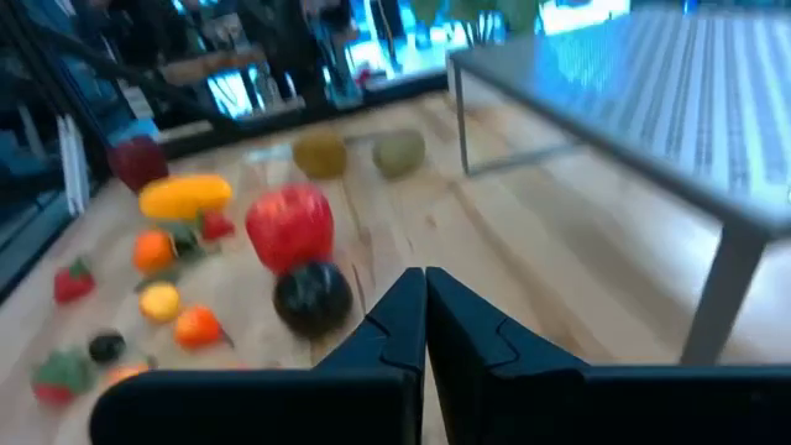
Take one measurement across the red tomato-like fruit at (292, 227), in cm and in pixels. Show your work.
Actual size ~ 6.9 cm
Edges: (251, 240), (331, 215)
Apparent size = sqrt((331 - 251)**2 + (240 - 215)**2) = 84 px
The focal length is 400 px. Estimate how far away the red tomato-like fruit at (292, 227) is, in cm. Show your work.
Depth = focal length * actual size / apparent size = 400 * 6.9 / 84 = 32.9 cm
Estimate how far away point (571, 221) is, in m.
0.359
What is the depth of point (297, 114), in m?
0.689
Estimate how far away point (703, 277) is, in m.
0.282
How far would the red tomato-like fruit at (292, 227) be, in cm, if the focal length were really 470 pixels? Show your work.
Depth = focal length * actual size / apparent size = 470 * 6.9 / 84 = 38.6 cm
